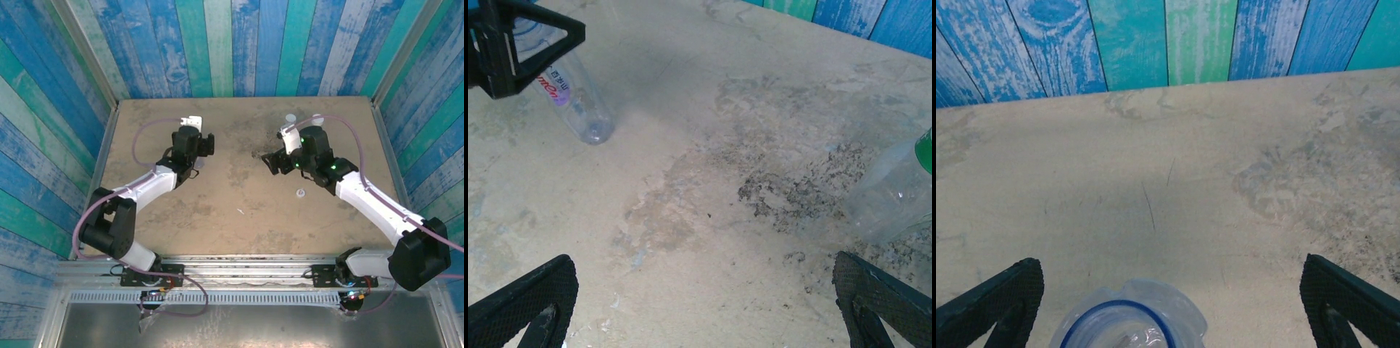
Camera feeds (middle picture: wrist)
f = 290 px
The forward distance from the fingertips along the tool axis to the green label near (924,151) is 10.8 centimeters.
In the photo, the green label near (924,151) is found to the right of the gripper.
